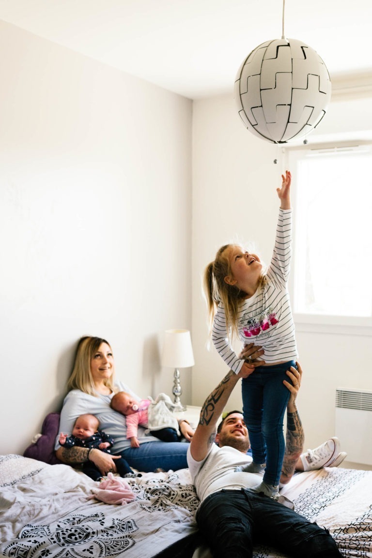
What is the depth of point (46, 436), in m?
3.014
